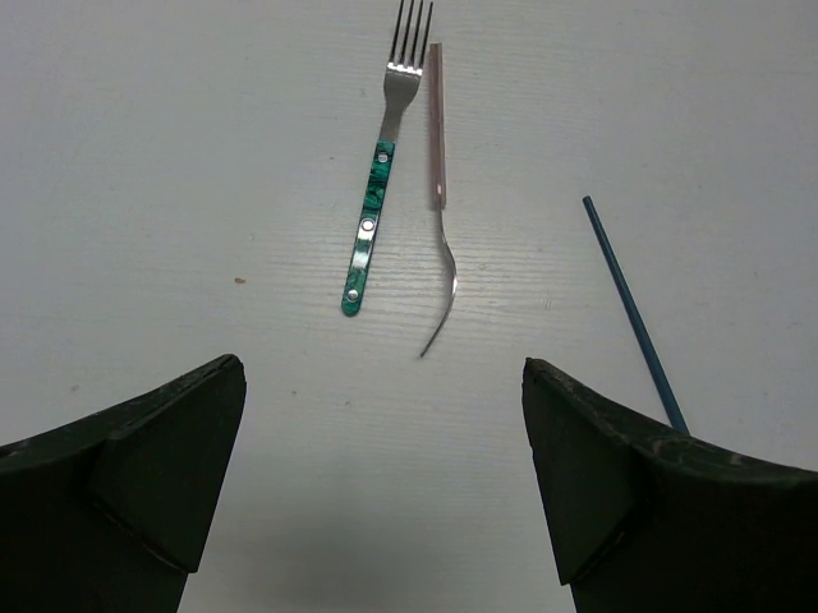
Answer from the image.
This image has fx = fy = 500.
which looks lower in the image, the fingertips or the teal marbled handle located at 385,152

The fingertips are lower in the image.

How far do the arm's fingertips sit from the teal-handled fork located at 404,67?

I estimate 0.269 meters.

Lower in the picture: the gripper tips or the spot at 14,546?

In the picture, the spot at 14,546 appears lower than the gripper tips.

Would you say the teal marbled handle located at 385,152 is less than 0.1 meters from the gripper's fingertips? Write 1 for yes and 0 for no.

0

